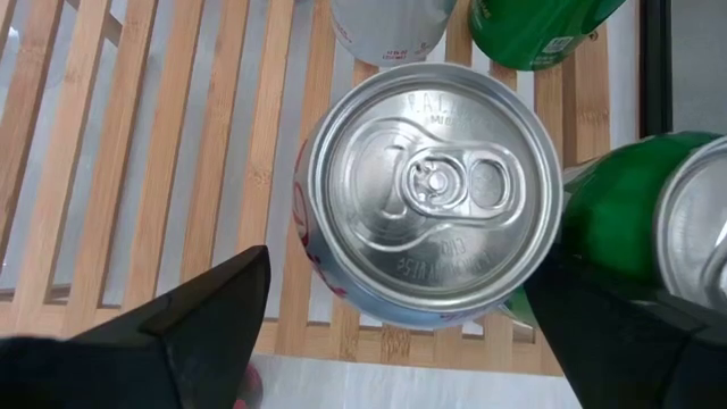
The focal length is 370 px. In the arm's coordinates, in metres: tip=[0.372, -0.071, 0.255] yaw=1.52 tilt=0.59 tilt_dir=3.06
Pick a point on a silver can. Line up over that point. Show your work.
Silver can: pixel (429, 194)
Going straight down, the gripper lands at: (396, 265)
Gap right in the image ≈ 0.004 m
Gap up in the image ≈ 0.013 m
Image right, in the arm's axes = (cos(yaw), sin(yaw)) = (cos(1.52), sin(1.52)) = (0.051, 0.999)
Image up, in the arm's axes = (-sin(yaw), cos(yaw)) = (-0.999, 0.051)
Move = gap right × image right + gap up × image up = 0.004 × (0.051, 0.999) + 0.013 × (-0.999, 0.051) = (-0.013, 0.005) m
Goal = tip + move = (0.372, -0.071) + (-0.013, 0.005) = (0.359, -0.066) m
Length of the move = √((-0.013)² + 0.005²) = 0.014 m
Lined up before the move (within 0.02 m)? 0.014 < 0.02, so yes
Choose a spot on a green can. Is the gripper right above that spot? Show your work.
Green can: pixel (619, 216)
Going straight down, the gripper lands at: (396, 265)
Gap right in the image ≈ 0.054 m
Gap up in the image ≈ 0.011 m
Image right, in the arm's axes = (cos(yaw), sin(yaw)) = (cos(1.52), sin(1.52)) = (0.051, 0.999)
Image up, in the arm's axes = (-sin(yaw), cos(yaw)) = (-0.999, 0.051)
Move = gap right × image right + gap up × image up = 0.054 × (0.051, 0.999) + 0.011 × (-0.999, 0.051) = (-0.008, 0.055) m
Goal = tip + move = (0.372, -0.071) + (-0.008, 0.055) = (0.364, -0.016) m
Length of the move = √((-0.008)² + 0.055²) = 0.056 m
Lined up (within 0.02 m)? 0.056 ≥ 0.02, so no
